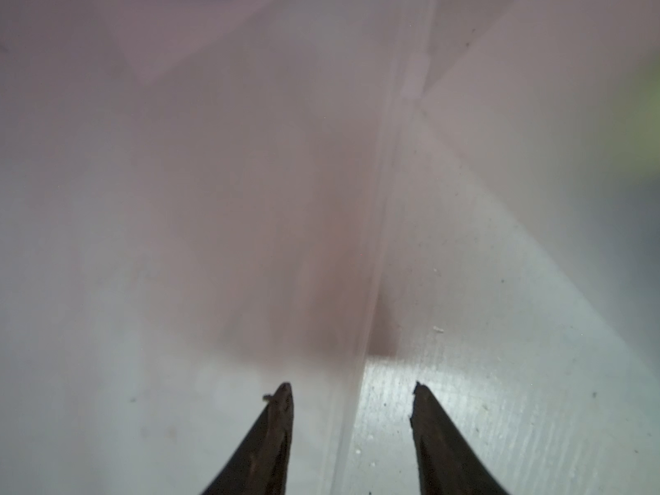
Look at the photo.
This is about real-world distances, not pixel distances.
What is the distance between the point at (335, 324) and the point at (186, 197), measured point to point? Roughly is fine. 7 centimeters
Give me the depth of the point at (335, 324). Roughly is fine. 10 centimeters
Is it the point at (397, 20) or the point at (60, 376) that's closer to the camera? the point at (397, 20)
For this image, determine the depth of the point at (186, 197). Roughly is fine. 10 centimeters
Could you estimate how far the point at (29, 276) is from the camera? Roughly is fine. 11 centimeters
Depth estimate for the point at (650, 259), please. Roughly is fine. 9 centimeters
please estimate depth for the point at (609, 414)
Roughly is fine. 10 centimeters
